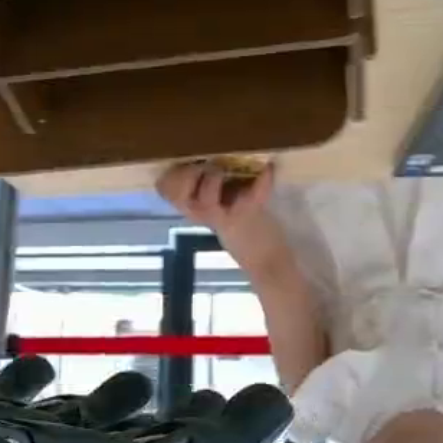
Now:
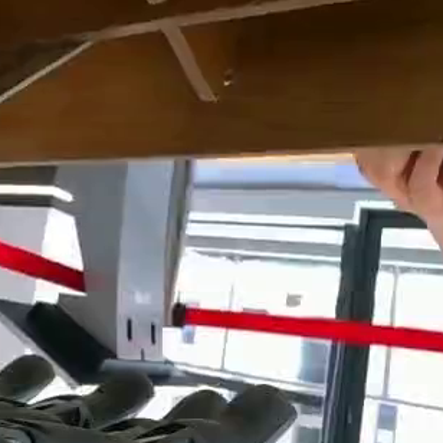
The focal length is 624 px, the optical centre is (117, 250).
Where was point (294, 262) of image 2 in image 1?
[118, 289]
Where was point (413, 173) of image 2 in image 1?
[200, 194]
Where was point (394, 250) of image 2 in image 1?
[207, 272]
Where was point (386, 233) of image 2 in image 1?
[198, 256]
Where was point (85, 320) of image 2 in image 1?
out of view
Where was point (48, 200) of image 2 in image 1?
out of view
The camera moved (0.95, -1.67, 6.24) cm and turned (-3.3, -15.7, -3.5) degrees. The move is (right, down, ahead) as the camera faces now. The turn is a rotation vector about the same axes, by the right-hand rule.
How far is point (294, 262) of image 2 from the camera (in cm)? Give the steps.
Match in image 1: (118, 289)
Lens distortion: small
With the camera's turn undone = (118, 289) rotated by (3.3, 15.7, 3.5) degrees = (292, 259)
Disparity in y = 259 - 262 = -3 px, too small to triangulate
Depth ~ 386.0 cm
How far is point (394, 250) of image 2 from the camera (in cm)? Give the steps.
Match in image 1: (207, 272)
Lens distortion: small
With the camera's turn undone = (207, 272) rotated by (3.3, 15.7, 3.5) degrees = (393, 248)
Disparity in y = 248 - 250 = -2 px, too small to triangulate
Depth ~ 341.1 cm
